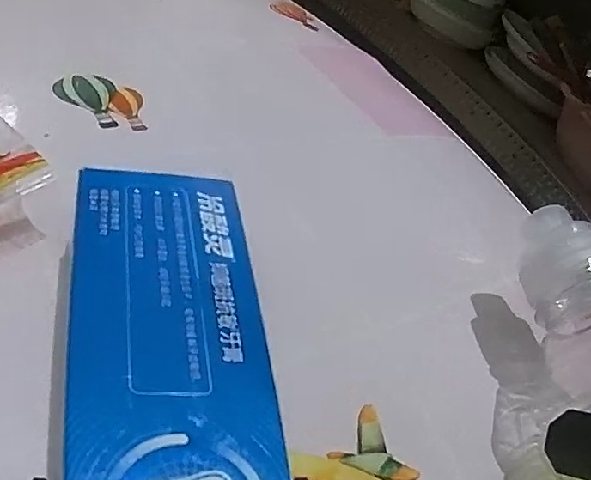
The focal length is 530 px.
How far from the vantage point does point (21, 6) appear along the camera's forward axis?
0.298m

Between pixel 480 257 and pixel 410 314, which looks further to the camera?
pixel 480 257

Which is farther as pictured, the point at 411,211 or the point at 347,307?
the point at 411,211

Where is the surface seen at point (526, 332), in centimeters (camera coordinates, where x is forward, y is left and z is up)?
(23.2, -11.0, -3.7)

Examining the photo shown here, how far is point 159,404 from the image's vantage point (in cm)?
11.3

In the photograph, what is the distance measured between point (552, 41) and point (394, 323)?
783mm

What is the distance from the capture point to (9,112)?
214mm

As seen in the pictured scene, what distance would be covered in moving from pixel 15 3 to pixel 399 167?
0.265 meters

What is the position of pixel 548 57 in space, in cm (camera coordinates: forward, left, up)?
(77.5, -42.9, 31.7)

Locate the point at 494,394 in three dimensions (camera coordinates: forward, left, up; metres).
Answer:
(0.196, -0.082, -0.056)

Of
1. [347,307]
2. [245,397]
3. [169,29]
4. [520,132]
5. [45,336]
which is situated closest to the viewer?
[245,397]

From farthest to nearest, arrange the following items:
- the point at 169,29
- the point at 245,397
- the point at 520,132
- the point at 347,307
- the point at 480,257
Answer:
the point at 520,132, the point at 169,29, the point at 480,257, the point at 347,307, the point at 245,397

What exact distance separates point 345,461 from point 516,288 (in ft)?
0.478

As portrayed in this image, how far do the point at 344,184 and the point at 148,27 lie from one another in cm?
16.8

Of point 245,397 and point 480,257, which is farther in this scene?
point 480,257

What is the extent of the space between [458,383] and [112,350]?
0.133 m

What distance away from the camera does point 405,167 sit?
0.936ft

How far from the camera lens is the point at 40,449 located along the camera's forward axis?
0.120 meters

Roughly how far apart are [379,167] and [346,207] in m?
0.048

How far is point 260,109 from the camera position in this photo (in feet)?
0.904

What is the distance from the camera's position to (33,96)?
0.745 feet

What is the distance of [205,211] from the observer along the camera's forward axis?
0.533ft

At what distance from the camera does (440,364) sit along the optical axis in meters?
0.195
